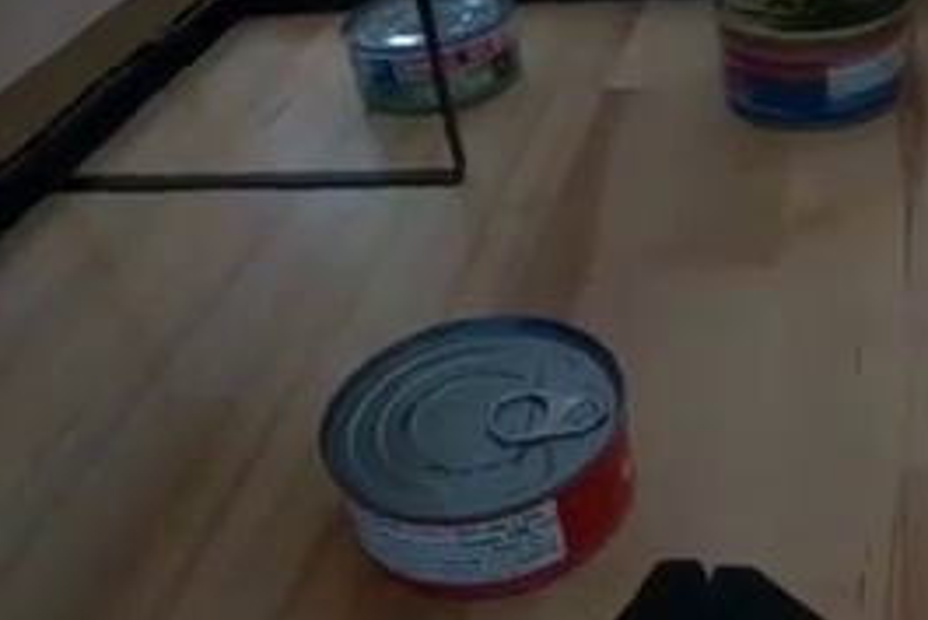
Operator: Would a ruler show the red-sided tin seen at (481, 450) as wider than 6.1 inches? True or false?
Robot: false
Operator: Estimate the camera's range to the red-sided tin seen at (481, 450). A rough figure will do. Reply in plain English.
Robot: I'd say 12 inches.
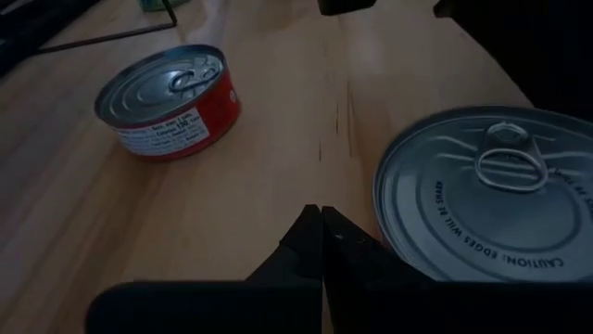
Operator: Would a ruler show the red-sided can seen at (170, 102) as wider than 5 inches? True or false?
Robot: false
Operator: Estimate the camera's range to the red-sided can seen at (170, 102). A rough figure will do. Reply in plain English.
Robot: I'd say 7 inches.
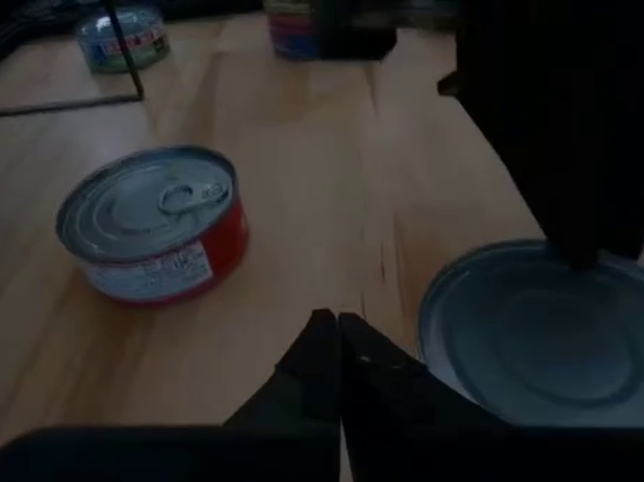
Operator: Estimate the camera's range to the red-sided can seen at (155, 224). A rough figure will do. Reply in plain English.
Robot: I'd say 8 inches.
